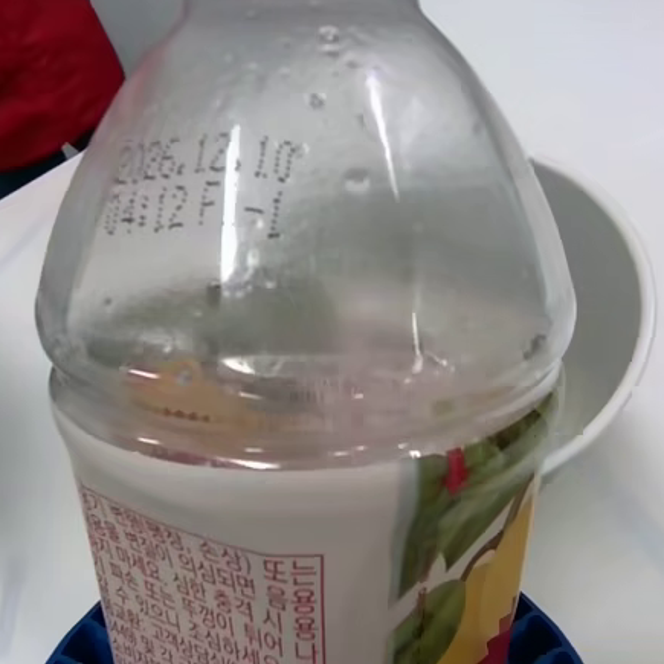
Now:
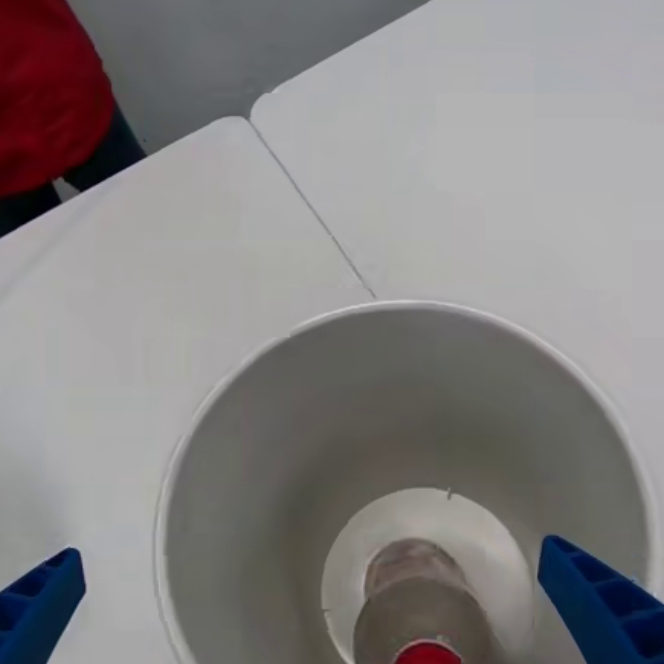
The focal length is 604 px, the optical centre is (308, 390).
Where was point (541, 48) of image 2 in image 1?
out of view
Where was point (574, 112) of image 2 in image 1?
[571, 34]
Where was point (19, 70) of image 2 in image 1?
[35, 30]
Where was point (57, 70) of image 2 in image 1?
[71, 31]
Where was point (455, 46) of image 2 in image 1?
out of view
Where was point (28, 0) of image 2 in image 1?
out of view
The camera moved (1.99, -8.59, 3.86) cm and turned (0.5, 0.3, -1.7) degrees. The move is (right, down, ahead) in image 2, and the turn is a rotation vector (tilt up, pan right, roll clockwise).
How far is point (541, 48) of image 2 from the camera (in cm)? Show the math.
Same point in image 1: out of view, so can't triangulate
Estimated depth ≈ 66.7 cm
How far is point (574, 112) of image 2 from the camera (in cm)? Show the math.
Same point in image 1: (571, 34)
Lens distortion: too large to triangulate
Estimated depth ≈ 60.9 cm
